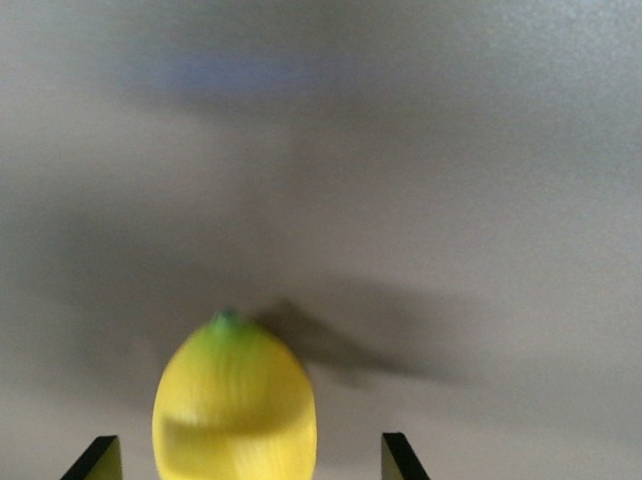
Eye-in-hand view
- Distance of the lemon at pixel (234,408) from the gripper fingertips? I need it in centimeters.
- 2.8 centimeters
